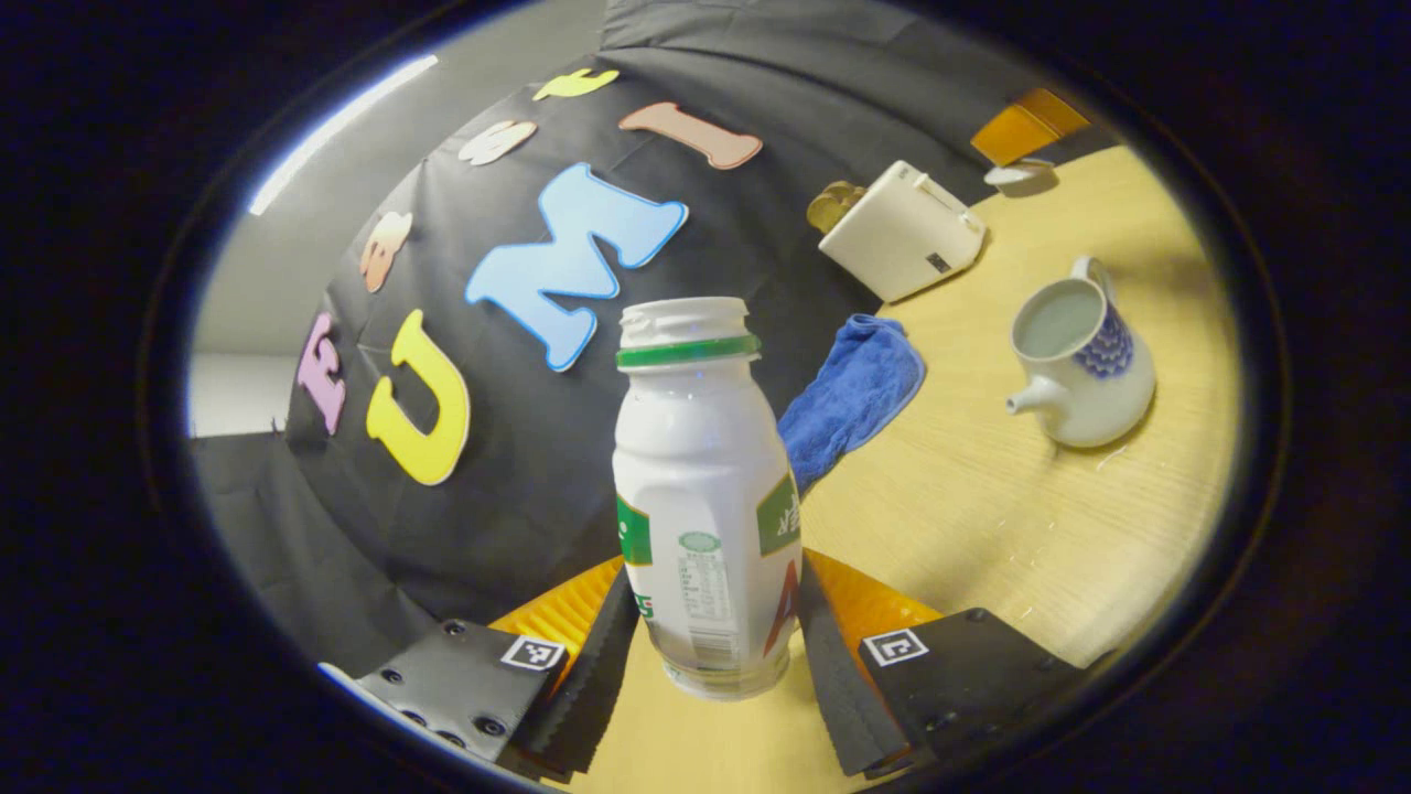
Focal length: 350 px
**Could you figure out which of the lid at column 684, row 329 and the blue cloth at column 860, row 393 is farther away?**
the blue cloth

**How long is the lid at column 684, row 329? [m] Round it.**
approximately 0.03 m

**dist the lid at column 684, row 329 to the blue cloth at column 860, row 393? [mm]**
approximately 347 mm

